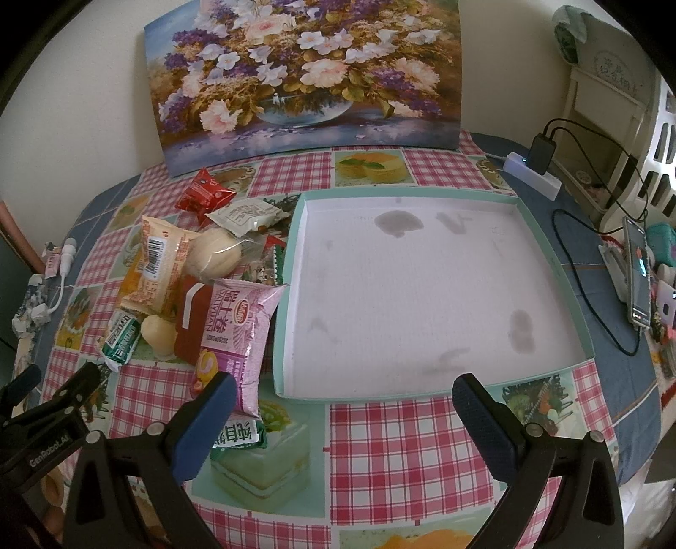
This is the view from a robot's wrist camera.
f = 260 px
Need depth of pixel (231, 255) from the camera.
25.5cm
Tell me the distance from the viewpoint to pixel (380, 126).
37.9cm
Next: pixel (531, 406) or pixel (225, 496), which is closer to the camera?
Pixel (225, 496)
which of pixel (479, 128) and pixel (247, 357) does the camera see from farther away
Pixel (479, 128)
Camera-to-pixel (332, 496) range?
14.6cm
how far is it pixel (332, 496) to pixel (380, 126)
50.6cm
